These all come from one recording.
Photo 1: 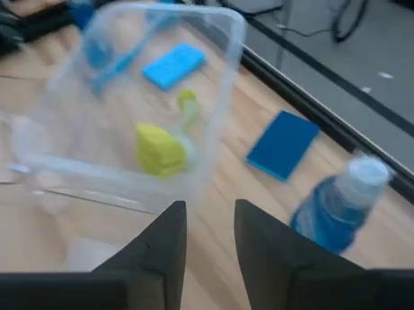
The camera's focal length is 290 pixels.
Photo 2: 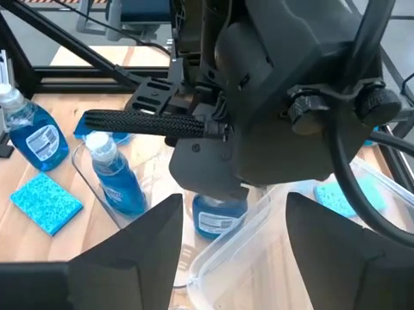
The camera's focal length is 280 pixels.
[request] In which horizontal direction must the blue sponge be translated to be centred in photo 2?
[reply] right
